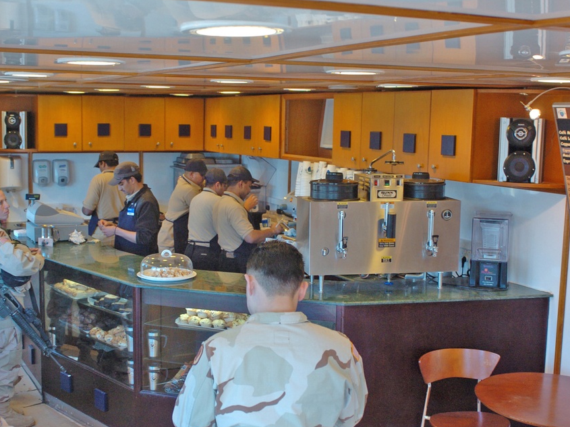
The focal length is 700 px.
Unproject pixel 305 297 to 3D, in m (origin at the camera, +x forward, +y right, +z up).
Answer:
(3.91, 0.12, -0.47)

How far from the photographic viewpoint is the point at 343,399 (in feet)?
7.63

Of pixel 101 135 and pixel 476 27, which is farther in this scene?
pixel 101 135

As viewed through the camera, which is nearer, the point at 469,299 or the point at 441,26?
the point at 441,26

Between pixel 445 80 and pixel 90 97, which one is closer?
pixel 445 80

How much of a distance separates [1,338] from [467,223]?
3415mm

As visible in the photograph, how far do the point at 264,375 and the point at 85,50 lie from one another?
1215 mm

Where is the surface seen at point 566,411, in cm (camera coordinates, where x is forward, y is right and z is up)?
(340, 136, -96)

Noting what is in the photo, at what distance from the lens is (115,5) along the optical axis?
52.6 inches

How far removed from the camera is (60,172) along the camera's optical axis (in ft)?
26.8

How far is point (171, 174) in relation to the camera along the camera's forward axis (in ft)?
29.5

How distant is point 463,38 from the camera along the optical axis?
1.79 meters

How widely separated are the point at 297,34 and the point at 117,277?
2.89 m

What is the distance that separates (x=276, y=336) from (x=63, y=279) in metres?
3.07

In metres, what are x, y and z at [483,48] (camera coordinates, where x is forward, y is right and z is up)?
(2.05, 0.58, 0.48)

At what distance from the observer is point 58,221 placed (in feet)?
18.4

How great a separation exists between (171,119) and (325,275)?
4594 mm

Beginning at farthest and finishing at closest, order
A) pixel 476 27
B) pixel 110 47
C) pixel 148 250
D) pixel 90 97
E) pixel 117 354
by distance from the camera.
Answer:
pixel 90 97 → pixel 148 250 → pixel 117 354 → pixel 110 47 → pixel 476 27

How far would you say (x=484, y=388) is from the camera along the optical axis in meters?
3.65

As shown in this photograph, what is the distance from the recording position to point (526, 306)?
4317 millimetres

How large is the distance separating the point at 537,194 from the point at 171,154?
5519 millimetres

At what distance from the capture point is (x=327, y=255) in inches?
159

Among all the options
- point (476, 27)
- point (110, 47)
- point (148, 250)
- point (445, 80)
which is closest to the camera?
point (476, 27)
